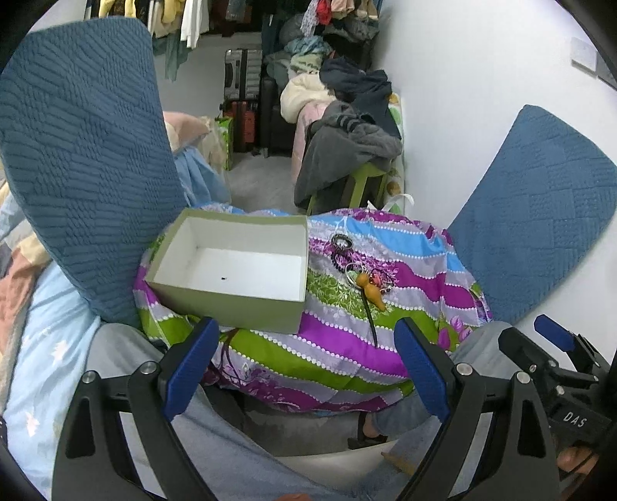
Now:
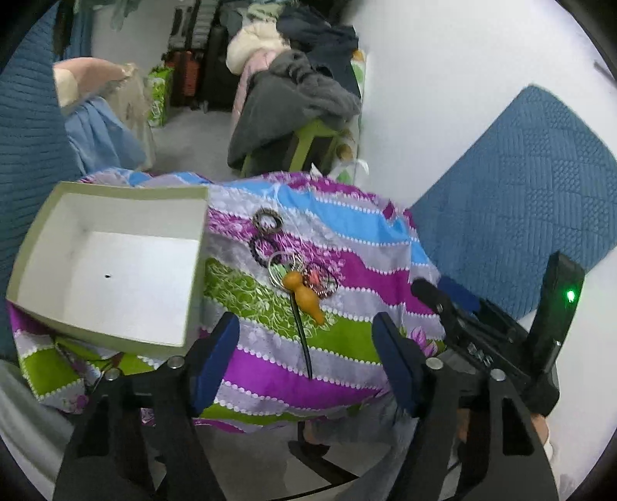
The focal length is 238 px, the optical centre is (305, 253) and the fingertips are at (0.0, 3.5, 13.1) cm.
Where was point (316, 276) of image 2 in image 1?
[378, 278]
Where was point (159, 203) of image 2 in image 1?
[271, 227]
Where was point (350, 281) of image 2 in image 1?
[402, 283]
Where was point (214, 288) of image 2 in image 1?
[310, 285]
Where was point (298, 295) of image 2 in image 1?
[367, 290]
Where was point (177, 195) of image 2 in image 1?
[281, 222]
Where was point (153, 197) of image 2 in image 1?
[261, 223]
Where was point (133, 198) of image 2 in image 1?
[245, 223]
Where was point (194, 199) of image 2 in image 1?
[296, 225]
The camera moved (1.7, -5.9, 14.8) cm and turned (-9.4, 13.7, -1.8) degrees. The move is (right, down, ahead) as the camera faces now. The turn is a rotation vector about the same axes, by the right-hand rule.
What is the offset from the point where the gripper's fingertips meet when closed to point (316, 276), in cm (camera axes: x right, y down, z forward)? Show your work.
Same point in image 1: (378, 278)
Lens distortion: small
Without the rotation = (378, 278) rotated by (9.4, -13.7, 1.8) degrees = (318, 240)
Parallax in y = 240 - 276 = -36 px
Pixels from centre = 240 - 253 = -13 px
Depth = (focal length * move down - pixels from centre * move ahead) / parallax = (238 * (-5.9) - (-13) * 14.8) / (-36) = (-1404.2 - (-192.4)) / (-36) = -1211.8 / (-36) = 33.7 cm
Right of the camera = (x - centre x) * depth / focal length = (316 - 305) * 33.7 / 238 = 1.6 cm
Down from the camera = (y - centre y) * depth / focal length = (276 - 253) * 33.7 / 238 = 3.3 cm
From the fingertips = (right, down, depth) - fingertips = (1.6, 3.3, 33.7) - (0.0, 3.5, 13.1) = (1.6, -0.2, 20.6) cm
Would closing now pinch that exact spot? no
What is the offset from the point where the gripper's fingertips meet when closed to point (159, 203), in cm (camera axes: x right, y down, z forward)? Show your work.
Same point in image 1: (271, 227)
Lens distortion: too large to triangulate
Depth by eye: about 24.4 cm
Right of the camera: about -17.6 cm
Down from the camera: about -6.1 cm
From the fingertips = (right, down, depth) - fingertips = (-17.6, -6.1, 24.4) - (0.0, 3.5, 13.1) = (-17.6, -9.6, 11.3) cm
Would closing now pinch that exact spot? no
